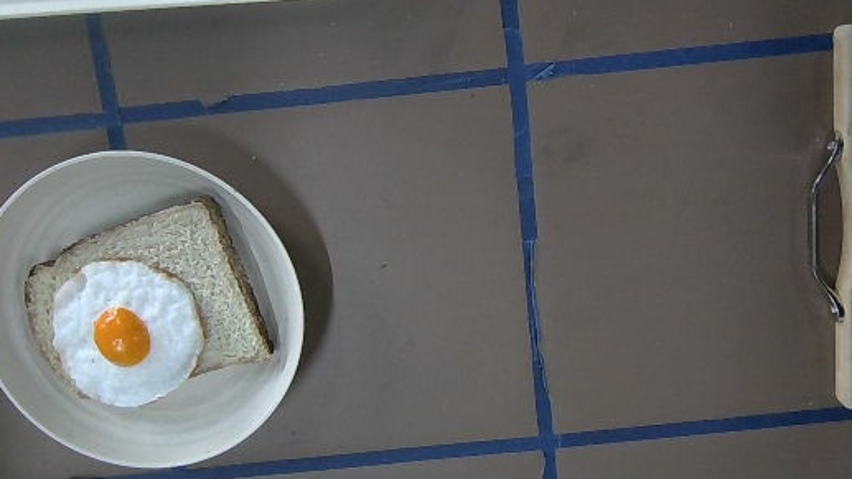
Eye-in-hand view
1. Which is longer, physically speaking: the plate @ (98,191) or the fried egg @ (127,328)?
plate
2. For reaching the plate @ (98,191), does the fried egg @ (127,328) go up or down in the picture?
up
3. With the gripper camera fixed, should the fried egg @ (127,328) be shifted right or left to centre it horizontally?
right
